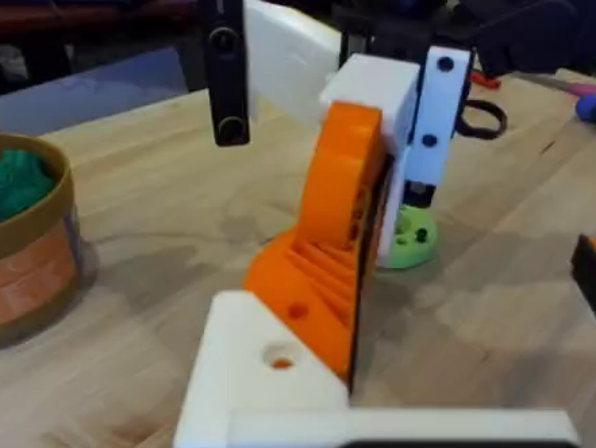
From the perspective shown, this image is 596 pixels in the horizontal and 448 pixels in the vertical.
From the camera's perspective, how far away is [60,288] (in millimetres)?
364

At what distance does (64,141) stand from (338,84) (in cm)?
48.5

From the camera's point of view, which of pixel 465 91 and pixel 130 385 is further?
pixel 130 385

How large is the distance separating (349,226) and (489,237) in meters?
0.361

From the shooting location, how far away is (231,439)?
9.1cm

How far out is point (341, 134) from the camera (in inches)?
6.70

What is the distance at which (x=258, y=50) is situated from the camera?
0.312 metres

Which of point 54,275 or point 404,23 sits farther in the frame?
point 54,275

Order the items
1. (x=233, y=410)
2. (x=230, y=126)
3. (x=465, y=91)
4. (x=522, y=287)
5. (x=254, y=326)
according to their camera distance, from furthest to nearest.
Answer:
1. (x=522, y=287)
2. (x=230, y=126)
3. (x=465, y=91)
4. (x=254, y=326)
5. (x=233, y=410)

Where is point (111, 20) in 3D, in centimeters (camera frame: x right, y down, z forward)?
(-49.8, -54.6, 139.6)

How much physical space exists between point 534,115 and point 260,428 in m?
0.746

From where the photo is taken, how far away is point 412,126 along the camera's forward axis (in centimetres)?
23.8

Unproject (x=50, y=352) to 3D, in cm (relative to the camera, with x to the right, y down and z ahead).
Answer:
(-16.8, 8.8, 35.3)

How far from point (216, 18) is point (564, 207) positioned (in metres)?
0.414

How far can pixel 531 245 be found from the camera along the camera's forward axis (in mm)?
464

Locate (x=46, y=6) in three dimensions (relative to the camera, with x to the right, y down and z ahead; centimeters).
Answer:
(-64.5, -56.2, 135.7)

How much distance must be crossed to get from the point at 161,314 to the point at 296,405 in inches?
11.94

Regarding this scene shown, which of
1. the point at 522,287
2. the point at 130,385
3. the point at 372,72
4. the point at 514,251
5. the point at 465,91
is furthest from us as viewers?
the point at 514,251

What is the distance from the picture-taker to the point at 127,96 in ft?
5.327

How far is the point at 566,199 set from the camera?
1.745 feet

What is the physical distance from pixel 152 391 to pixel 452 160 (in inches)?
16.93

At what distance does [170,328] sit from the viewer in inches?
14.64

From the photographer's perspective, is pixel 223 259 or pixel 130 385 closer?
pixel 130 385
